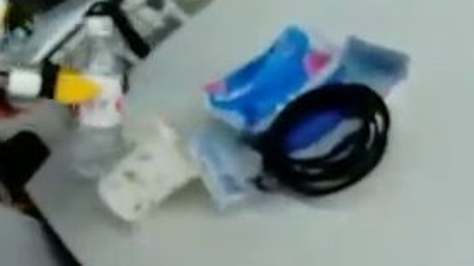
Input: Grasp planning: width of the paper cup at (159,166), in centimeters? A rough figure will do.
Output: Around 5 centimeters, I'd say.
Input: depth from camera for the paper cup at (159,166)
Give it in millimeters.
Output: 296 millimeters.
